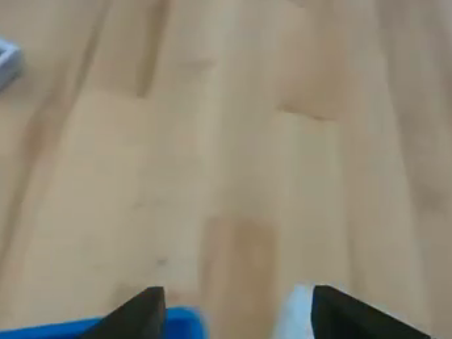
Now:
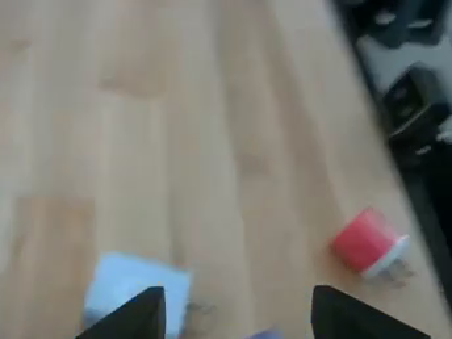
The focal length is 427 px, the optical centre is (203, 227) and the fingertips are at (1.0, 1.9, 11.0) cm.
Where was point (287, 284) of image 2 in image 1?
out of view
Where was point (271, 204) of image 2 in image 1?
[450, 243]
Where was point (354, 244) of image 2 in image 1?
out of view
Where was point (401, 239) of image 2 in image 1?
out of view
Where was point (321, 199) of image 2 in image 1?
out of view
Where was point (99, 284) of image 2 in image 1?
[293, 319]
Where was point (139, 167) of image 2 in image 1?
[317, 193]
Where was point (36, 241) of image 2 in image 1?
[222, 263]
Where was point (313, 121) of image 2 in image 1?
out of view
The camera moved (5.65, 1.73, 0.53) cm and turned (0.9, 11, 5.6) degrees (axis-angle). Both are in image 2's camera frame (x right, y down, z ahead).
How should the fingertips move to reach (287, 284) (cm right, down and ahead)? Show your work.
In image 1: out of view, so can't triangulate
Estimated depth ≈ 25.4 cm
Right of the camera = (x - centre x) × depth / focal length = (287 - 203) × 25.4 / 427 = 5.0 cm
Down from the camera = (y - centre y) × depth / focal length = (284 - 227) × 25.4 / 427 = 3.4 cm
From the fingertips = (right, down, depth) - fingertips = (5.0, 3.4, 25.4) - (1.0, 1.9, 11.0) = (4.0, 1.5, 14.4) cm
Is that point where the fingertips would close? no
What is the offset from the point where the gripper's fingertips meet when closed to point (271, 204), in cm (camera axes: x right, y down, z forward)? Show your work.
In image 1: (450, 243)
Lens distortion: small
Without the rotation = (450, 243) rotated by (-0.9, -11, -5.6) degrees = (351, 230)
Disparity in x = 351 - 271 = 80 px
Pixels from centre = 351 - 203 = 148 px
Depth = (focal length × move right - pixels from centre × move ahead) / disparity = (427 × 5.65 - 148 × 0.53) / 80 = (2412.55 - 78.44) / 80 = 2334.11 / 80 = 29.2 cm
Right of the camera = (x - centre x) × depth / focal length = (271 - 203) × 29.2 / 427 = 4.7 cm
Down from the camera = (y - centre y) × depth / focal length = (204 - 227) × 29.2 / 427 = -1.6 cm
From the fingertips = (right, down, depth) - fingertips = (4.7, -1.6, 29.2) - (1.0, 1.9, 11.0) = (3.7, -3.5, 18.2) cm
Is that point where the fingertips would close? no
